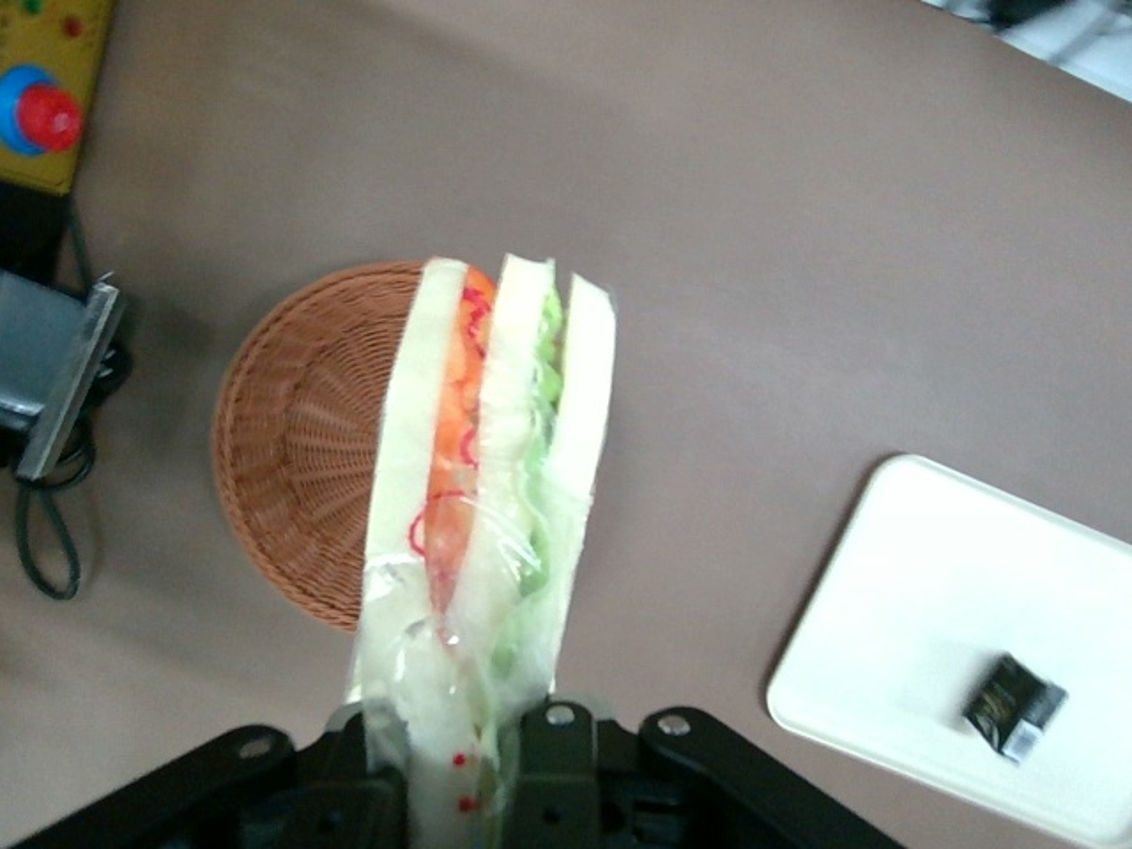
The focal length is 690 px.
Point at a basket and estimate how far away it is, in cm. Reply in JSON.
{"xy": [301, 443], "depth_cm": 56.1}
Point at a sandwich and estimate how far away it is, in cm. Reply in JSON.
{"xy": [487, 513], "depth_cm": 12.8}
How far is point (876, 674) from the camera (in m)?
0.608
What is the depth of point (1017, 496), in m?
0.586
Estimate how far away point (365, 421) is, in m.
0.557
